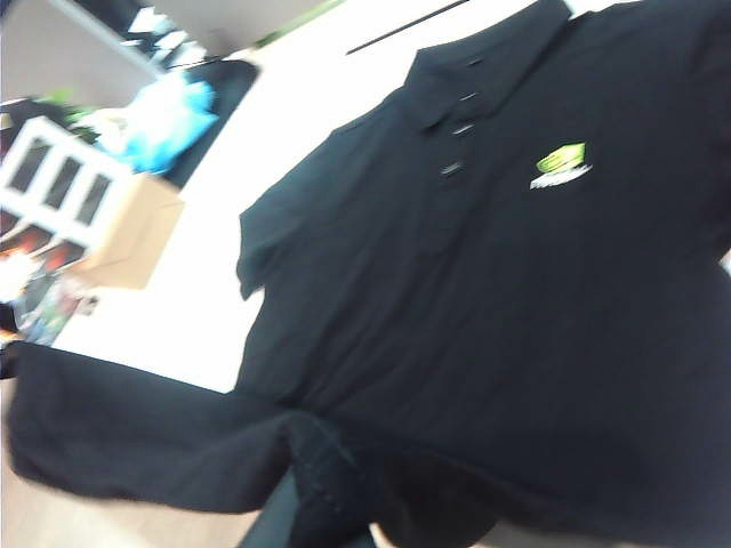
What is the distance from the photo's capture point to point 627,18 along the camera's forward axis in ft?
1.495

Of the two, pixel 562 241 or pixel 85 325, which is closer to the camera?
pixel 562 241

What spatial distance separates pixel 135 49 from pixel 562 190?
1133 millimetres

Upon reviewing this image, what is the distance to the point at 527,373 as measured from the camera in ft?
1.178

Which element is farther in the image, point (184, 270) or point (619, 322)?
point (184, 270)

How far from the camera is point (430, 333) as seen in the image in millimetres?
428

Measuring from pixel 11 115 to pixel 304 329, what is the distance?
59.3 cm

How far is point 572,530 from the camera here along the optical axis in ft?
0.983

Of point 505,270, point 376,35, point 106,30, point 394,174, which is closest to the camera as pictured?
point 505,270

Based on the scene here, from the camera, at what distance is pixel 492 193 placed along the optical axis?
455 mm

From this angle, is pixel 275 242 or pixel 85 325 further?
pixel 85 325

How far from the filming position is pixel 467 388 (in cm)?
38.3

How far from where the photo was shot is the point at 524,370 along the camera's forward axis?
361mm

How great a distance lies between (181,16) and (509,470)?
996mm

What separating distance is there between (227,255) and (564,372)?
51.8cm

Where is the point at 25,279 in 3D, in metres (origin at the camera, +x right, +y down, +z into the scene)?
(-0.753, 0.015, 1.134)

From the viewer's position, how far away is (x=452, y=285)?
43.4 cm

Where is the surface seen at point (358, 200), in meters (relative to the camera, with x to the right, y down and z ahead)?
(-0.016, -0.081, 0.583)

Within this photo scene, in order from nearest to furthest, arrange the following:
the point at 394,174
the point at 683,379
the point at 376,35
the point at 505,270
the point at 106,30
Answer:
the point at 683,379 → the point at 505,270 → the point at 394,174 → the point at 376,35 → the point at 106,30

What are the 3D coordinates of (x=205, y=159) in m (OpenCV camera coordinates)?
(-0.303, -0.206, 0.946)

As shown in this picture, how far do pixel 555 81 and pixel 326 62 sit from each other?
0.438 m

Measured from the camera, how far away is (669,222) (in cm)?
34.7

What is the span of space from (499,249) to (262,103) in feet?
2.029
